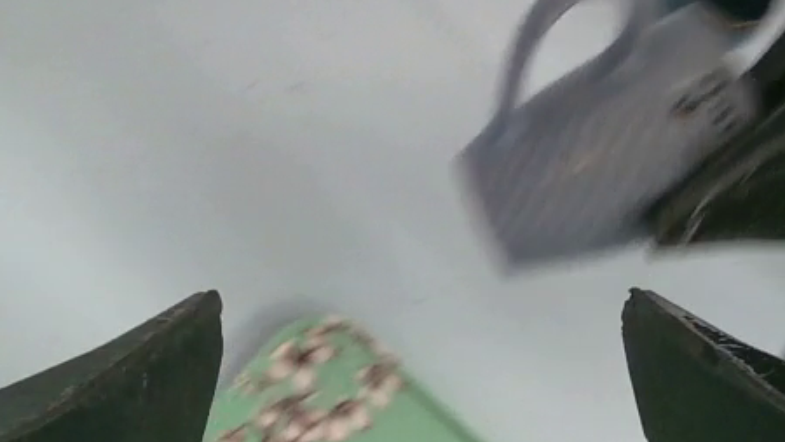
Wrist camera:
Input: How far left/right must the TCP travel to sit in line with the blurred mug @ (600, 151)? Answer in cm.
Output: 5.3 cm to the right.
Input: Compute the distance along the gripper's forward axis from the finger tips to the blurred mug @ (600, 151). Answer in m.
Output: 0.065 m.
